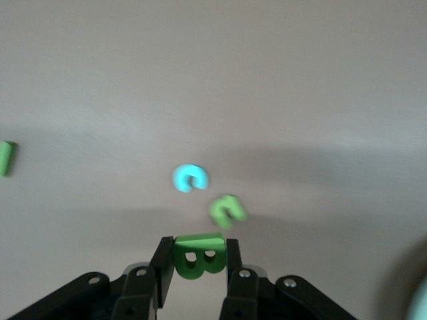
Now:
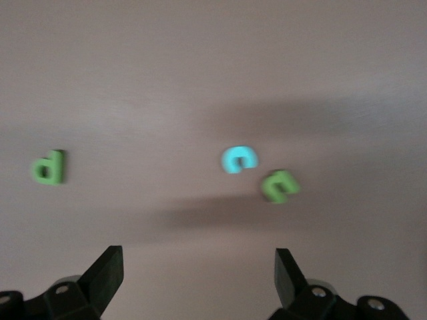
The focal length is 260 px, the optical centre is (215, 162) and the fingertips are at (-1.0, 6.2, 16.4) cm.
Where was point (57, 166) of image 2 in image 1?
[4, 159]
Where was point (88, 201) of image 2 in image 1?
[29, 198]
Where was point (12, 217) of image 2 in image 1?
out of view
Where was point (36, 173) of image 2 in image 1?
out of view
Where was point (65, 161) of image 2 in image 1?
[14, 154]
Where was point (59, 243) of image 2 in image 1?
out of view
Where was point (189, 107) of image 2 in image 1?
[150, 119]
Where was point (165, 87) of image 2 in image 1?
[130, 97]
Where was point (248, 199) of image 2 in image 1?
[195, 219]
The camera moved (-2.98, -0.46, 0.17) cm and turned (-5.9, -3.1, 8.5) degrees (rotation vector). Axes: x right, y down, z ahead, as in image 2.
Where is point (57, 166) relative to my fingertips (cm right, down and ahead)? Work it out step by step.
In image 1: (4, 159)
Lens distortion: small
Without the rotation = (4, 159) rotated by (5.9, 3.1, -8.5) degrees = (26, 162)
Parallax in x = 26 − 57 = -31 px
Pixels from centre = 26 − 215 = -189 px
Depth = (focal length × move right − pixels from centre × move ahead) ÷ parallax = (260 × (-2.98) − (-189) × 0.17) ÷ (-31) = (-774.8 − (-32.13)) ÷ (-31) = -742.67 ÷ (-31) = 24.0 cm
Right of the camera ≈ -14.8 cm
Down from the camera ≈ 0.4 cm
From the fingertips = (right, down, depth) − fingertips = (-14.8, 0.4, 24.0) − (-1.0, 6.2, 16.4) = (-13.8, -5.8, 7.6) cm
Would the fingertips close on that exact spot? no
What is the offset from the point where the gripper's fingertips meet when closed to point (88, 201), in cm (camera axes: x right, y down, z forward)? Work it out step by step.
In image 1: (29, 198)
Lens distortion: small
Without the rotation = (29, 198) rotated by (5.9, 3.1, -8.5) degrees = (57, 195)
Parallax in x = 57 − 88 = -31 px
Pixels from centre = 57 − 215 = -158 px
Depth = (focal length × move right − pixels from centre × move ahead) ÷ parallax = (260 × (-2.98) − (-158) × 0.17) ÷ (-31) = (-774.8 − (-26.86)) ÷ (-31) = -747.94 ÷ (-31) = 24.1 cm
Right of the camera = (x − centre x) × depth ÷ focal length = (88 − 215) × 24.1 ÷ 260 = -11.8 cm
Down from the camera = (y − centre y) × depth ÷ focal length = (201 − 162) × 24.1 ÷ 260 = 3.6 cm
From the fingertips = (right, down, depth) − fingertips = (-11.8, 3.6, 24.1) − (-1.0, 6.2, 16.4) = (-10.8, -2.6, 7.7) cm
Would the fingertips close on that exact spot? no
